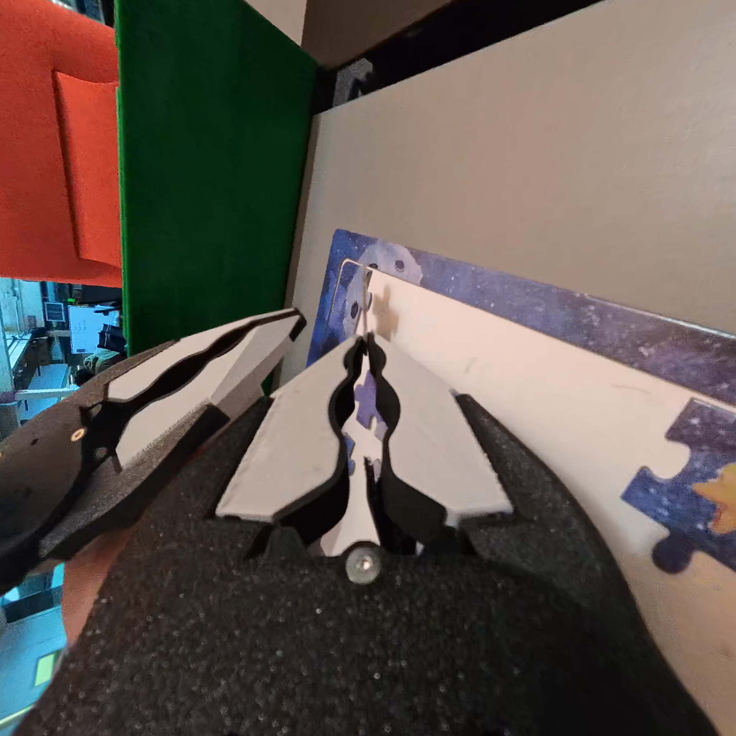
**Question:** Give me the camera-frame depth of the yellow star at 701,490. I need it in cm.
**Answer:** 7cm.

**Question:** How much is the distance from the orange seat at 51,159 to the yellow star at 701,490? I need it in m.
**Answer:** 0.56m.

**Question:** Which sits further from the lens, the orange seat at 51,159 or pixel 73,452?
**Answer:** The orange seat at 51,159.

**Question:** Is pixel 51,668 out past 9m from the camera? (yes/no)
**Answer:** No.

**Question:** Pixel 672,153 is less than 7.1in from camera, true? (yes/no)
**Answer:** Yes.

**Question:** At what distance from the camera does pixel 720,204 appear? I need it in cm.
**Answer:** 7cm.

